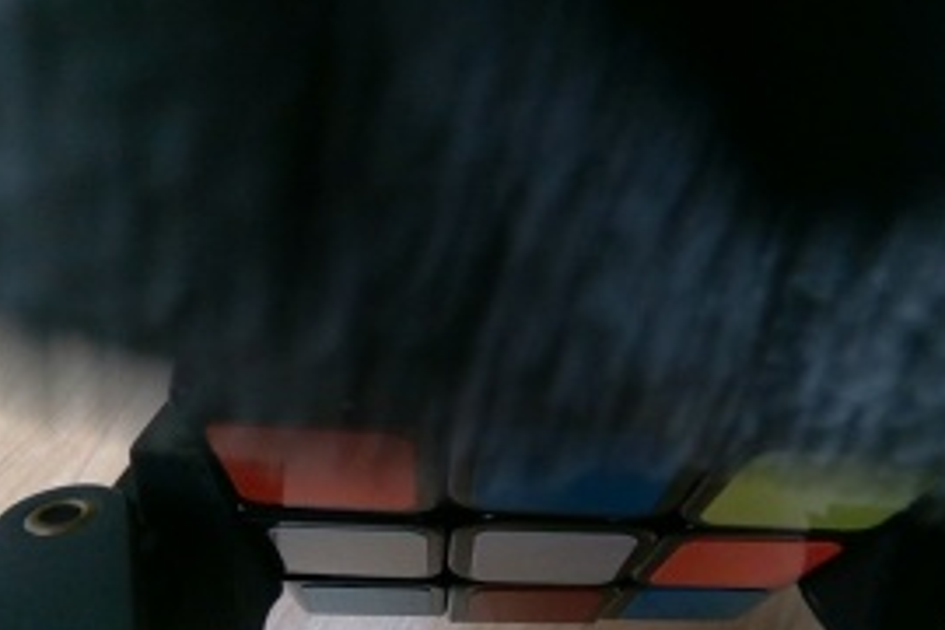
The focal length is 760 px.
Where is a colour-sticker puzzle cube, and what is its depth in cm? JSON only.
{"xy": [526, 554], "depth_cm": 7.4}
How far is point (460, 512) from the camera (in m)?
0.067
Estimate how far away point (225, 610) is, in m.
0.076
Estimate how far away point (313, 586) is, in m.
0.088
